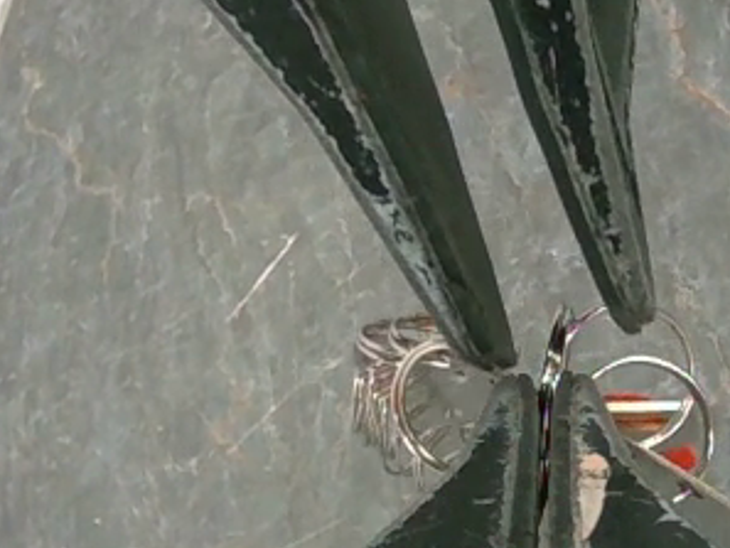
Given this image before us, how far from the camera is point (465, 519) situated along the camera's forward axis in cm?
9.5

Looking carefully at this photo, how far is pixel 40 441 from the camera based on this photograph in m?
0.72

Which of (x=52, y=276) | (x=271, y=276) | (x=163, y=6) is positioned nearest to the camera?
(x=271, y=276)

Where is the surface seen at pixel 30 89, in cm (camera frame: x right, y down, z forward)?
(-26.2, -14.8, 91.2)

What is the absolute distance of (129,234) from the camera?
30.30 inches

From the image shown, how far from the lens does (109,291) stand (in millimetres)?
752

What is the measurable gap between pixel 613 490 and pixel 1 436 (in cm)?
69.3

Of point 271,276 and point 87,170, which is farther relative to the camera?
point 87,170

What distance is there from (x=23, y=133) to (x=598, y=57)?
82.7 cm

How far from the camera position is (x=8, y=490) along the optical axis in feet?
2.34

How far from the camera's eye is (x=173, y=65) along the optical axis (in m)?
0.83

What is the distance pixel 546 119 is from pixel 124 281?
2.157 ft

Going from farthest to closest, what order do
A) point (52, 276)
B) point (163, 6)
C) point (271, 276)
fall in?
point (163, 6) → point (52, 276) → point (271, 276)

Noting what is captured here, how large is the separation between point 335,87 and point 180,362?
1.924 ft

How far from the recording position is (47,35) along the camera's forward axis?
93.8cm

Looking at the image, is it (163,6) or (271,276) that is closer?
(271,276)

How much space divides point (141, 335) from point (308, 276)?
124 millimetres

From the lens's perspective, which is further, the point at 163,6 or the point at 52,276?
the point at 163,6

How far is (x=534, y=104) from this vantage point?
11.7 centimetres

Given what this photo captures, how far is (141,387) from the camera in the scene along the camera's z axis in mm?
697

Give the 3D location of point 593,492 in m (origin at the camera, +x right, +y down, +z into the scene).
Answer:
(0.022, 0.021, 0.100)

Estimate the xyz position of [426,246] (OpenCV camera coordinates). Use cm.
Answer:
(0.8, -0.3, 12.7)

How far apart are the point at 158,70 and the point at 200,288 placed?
0.21m
